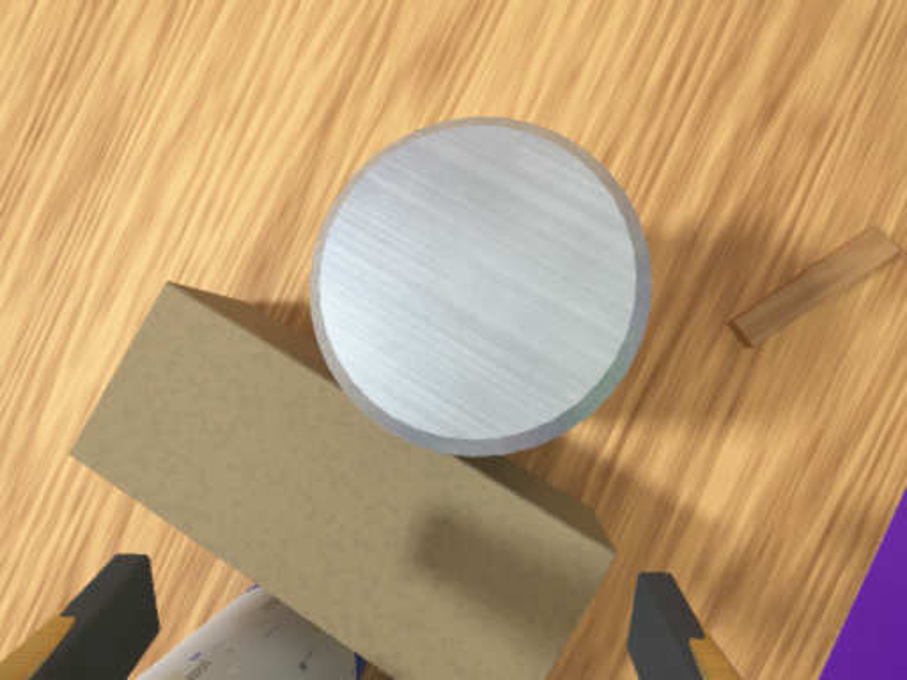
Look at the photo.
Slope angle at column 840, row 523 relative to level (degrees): 0
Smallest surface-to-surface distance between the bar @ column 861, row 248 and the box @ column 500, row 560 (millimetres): 87
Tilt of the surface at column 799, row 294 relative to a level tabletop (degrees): 0
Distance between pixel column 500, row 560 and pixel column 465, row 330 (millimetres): 87
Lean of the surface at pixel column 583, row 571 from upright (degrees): 90
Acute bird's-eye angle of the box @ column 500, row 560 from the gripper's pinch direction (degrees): 28
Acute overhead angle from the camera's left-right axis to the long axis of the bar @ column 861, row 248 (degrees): 35
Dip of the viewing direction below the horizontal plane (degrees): 82
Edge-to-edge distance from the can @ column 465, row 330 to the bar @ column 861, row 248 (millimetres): 54
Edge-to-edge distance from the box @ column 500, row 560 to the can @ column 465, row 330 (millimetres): 7
